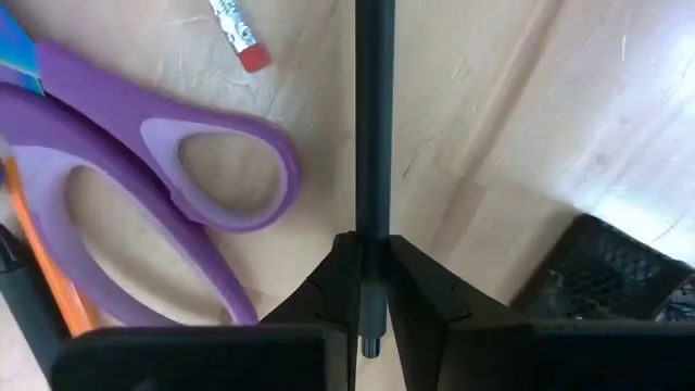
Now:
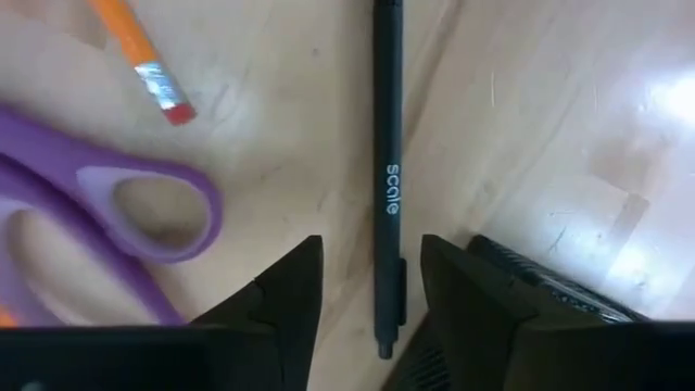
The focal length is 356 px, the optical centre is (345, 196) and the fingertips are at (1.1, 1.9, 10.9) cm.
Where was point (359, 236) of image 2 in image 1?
[447, 212]
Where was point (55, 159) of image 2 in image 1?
[118, 109]
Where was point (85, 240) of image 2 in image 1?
[148, 204]
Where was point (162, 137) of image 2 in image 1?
[231, 88]
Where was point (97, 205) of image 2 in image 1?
[161, 164]
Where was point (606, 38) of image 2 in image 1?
out of view
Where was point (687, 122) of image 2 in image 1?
out of view
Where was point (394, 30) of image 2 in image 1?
out of view
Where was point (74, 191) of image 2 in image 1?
[137, 147]
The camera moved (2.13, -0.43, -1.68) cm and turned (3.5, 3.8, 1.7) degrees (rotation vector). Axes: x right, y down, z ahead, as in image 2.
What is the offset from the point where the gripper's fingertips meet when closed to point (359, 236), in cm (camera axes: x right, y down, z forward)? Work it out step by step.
Match in image 1: (447, 212)
Lens distortion: small
Corrected for the turn = (447, 212) rotated by (-3.5, -3.8, -1.7) degrees = (423, 231)
Disparity in x = 423 − 359 = 64 px
Pixels from centre = 423 − 345 = 78 px
Depth = (focal length × move right − pixels from centre × move ahead) / disparity = (356 × 2.13 − 78 × (-1.68)) / 64 = (758.28 − (-131.04)) / 64 = 889.32 / 64 = 13.9 cm
Right of the camera = (x − centre x) × depth / focal length = (359 − 345) × 13.9 / 356 = 0.5 cm
Down from the camera = (y − centre y) × depth / focal length = (236 − 196) × 13.9 / 356 = 1.6 cm
From the fingertips = (right, down, depth) − fingertips = (0.5, 1.6, 13.9) − (1.1, 1.9, 10.9) = (-0.6, -0.3, 3.0) cm
Between the fingers? no
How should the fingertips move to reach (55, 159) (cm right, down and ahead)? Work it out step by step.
Match in image 1: (118, 109)
Lens distortion: small
Corrected for the turn = (118, 109) rotated by (-3.5, -3.8, -1.7) degrees = (84, 136)
Disparity in x = 84 − 55 = 29 px
Pixels from centre = 84 − 345 = -261 px
Depth = (focal length × move right − pixels from centre × move ahead) / disparity = (356 × 2.13 − (-261) × (-1.68)) / 29 = (758.28 − 438.48) / 29 = 319.8 / 29 = 11.0 cm
Right of the camera ≈ -9.1 cm
Down from the camera ≈ -1.2 cm
From the fingertips = (right, down, depth) − fingertips = (-9.1, -1.2, 11.0) − (1.1, 1.9, 10.9) = (-10.2, -3.1, 0.1) cm
Between the fingers? no
